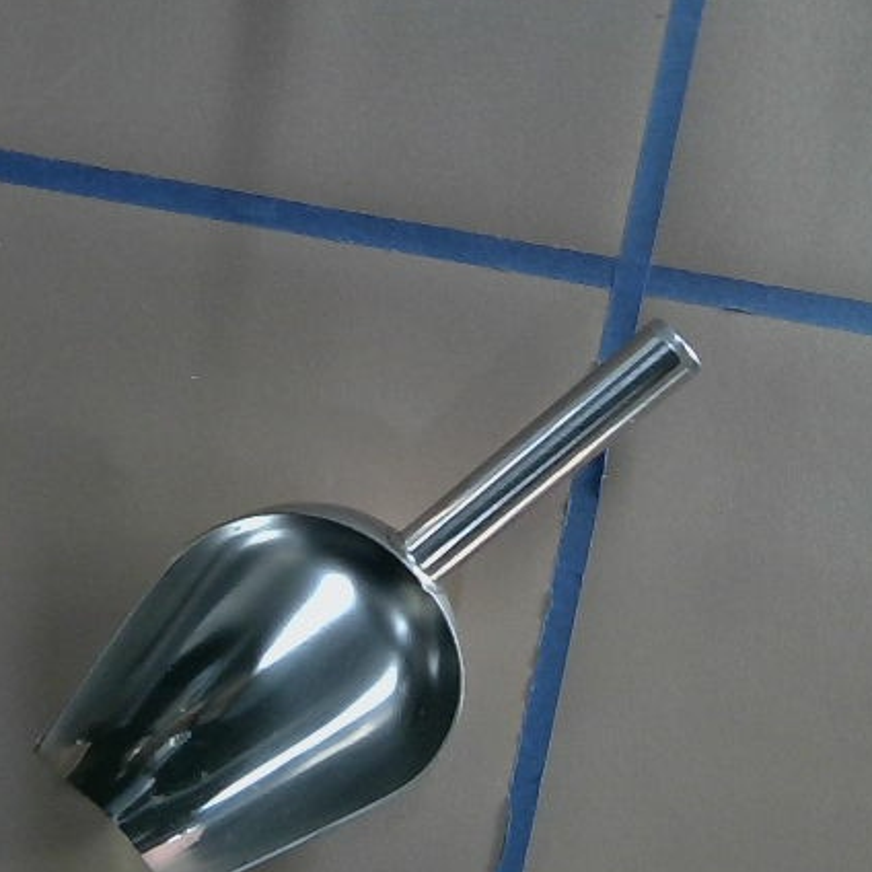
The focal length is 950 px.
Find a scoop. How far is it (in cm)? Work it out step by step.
Position in the image: (278, 685)
Edge pixels: (123, 832), (656, 324)
Apparent size = √((656 - 123)² + (832 - 324)²) = 736 px
Physical size ≈ 23.5 cm
Depth = focal length × physical size / apparent size = 950 × 23.5 / 736 = 30.3 cm
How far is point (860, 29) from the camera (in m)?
0.30
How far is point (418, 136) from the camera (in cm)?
30.3
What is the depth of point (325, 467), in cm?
31.7
